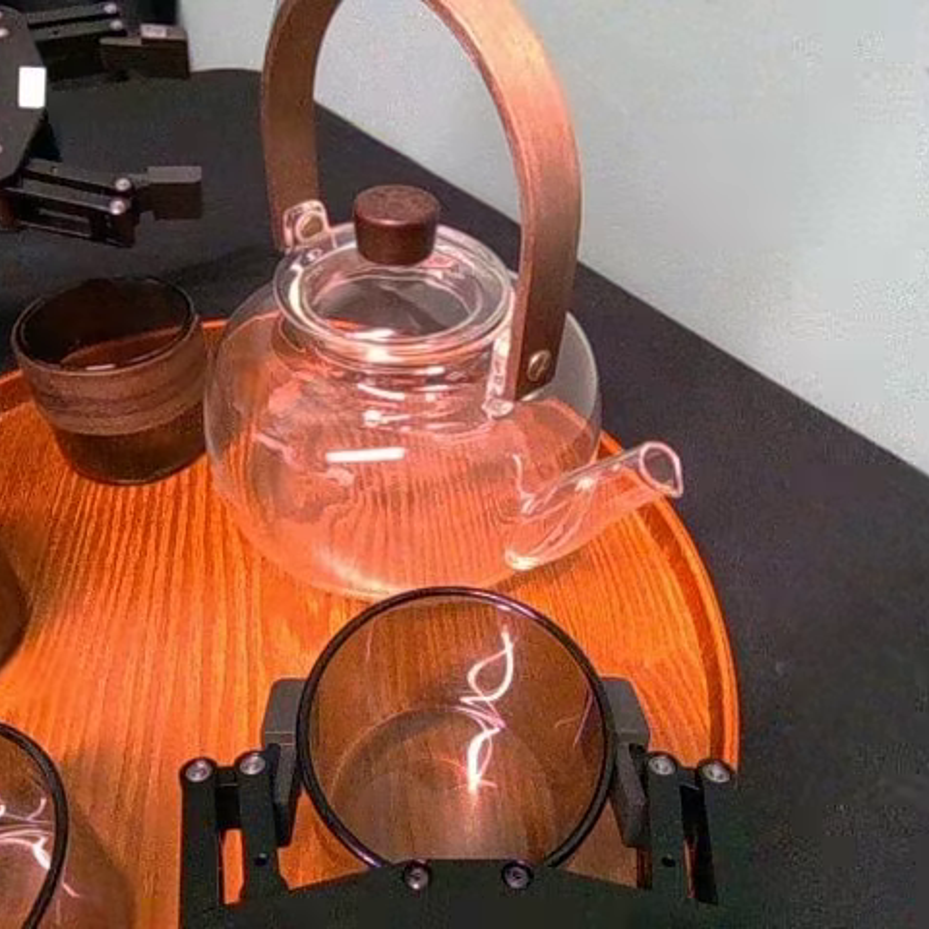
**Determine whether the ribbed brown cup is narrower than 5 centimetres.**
nope

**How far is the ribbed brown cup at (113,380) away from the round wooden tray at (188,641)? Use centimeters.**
9.9 centimetres

